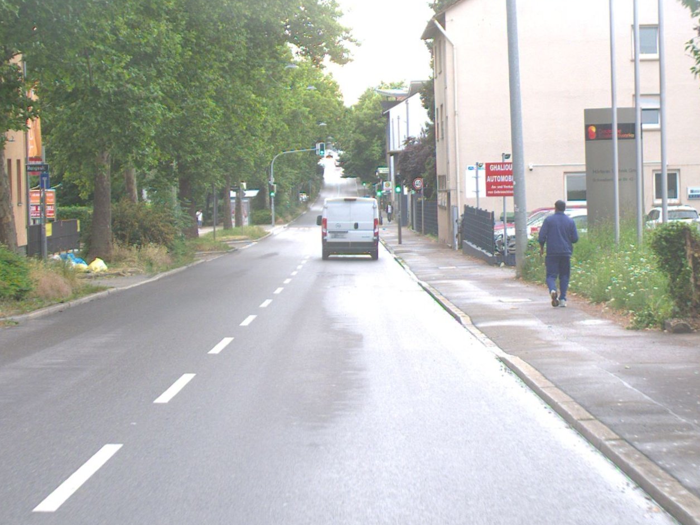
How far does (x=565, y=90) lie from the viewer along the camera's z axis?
7751 centimetres

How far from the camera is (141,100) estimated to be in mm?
47634

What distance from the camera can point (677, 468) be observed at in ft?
36.9

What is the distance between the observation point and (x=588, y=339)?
23824 millimetres

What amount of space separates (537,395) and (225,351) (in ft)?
19.8

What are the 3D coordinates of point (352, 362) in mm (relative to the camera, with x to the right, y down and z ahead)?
(27, 1052, 20319)

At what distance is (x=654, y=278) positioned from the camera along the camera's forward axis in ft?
94.4

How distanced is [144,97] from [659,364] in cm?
3001

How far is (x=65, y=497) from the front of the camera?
10560 millimetres

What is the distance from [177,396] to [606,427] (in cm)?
431

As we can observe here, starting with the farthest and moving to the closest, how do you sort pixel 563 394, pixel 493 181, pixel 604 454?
pixel 493 181 → pixel 563 394 → pixel 604 454

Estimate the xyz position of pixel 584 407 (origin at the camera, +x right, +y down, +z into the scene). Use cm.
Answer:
(184, 113, 1501)

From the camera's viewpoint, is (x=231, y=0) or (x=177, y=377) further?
(x=231, y=0)

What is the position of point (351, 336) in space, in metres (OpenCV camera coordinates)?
(0.02, 0.97, 25.04)

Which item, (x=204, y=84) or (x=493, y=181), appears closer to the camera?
(x=204, y=84)

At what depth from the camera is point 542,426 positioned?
14.6 meters

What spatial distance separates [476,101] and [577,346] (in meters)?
55.6

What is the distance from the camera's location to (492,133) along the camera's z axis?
3058 inches

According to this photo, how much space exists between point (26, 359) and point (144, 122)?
88.6 ft

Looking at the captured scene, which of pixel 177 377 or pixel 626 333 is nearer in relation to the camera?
pixel 177 377

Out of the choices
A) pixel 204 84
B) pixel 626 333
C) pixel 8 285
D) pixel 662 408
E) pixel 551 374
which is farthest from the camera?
pixel 204 84

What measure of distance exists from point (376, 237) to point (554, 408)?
51956mm

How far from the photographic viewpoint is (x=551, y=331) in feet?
82.3
